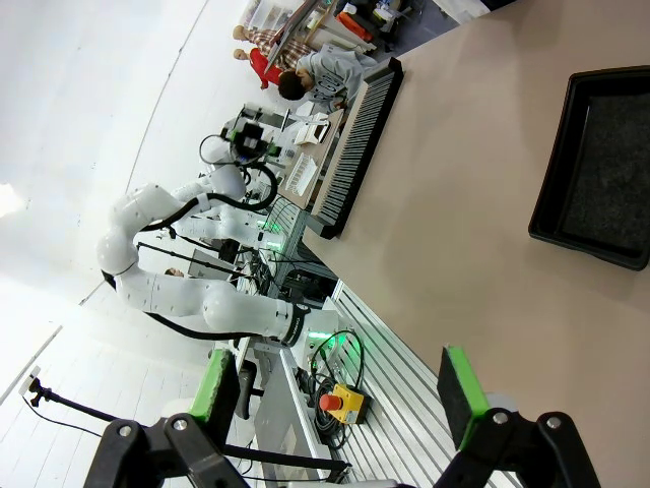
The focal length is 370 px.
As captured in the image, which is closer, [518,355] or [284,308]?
[518,355]

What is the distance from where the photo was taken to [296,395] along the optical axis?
105.3 centimetres

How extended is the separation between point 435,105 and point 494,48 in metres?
0.17

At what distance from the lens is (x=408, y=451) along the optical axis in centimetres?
61.3

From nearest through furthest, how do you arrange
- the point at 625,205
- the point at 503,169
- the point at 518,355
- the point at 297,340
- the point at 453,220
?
the point at 625,205
the point at 518,355
the point at 503,169
the point at 453,220
the point at 297,340

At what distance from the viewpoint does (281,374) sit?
4.000 ft

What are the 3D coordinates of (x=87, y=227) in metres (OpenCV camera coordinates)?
(-3.522, -0.366, 4.587)

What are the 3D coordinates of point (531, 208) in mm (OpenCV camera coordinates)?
(228, -48, 360)

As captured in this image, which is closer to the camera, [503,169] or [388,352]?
[503,169]

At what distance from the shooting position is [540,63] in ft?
1.27

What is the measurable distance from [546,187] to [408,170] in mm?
368

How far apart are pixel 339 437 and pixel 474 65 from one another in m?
0.88

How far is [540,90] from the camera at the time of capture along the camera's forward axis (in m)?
0.38

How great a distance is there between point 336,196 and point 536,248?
636 mm

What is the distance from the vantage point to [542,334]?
299 millimetres

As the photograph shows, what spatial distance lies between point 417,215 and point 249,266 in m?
2.24

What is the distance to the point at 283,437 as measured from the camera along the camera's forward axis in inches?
40.72

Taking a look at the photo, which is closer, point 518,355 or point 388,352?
point 518,355

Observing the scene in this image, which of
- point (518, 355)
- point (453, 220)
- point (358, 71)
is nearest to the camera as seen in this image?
point (518, 355)

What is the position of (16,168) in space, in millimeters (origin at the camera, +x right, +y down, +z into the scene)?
(-4593, -1241, 3900)

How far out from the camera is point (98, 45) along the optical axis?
3.85m

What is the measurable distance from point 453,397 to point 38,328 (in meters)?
4.51

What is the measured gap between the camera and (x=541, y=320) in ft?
1.00
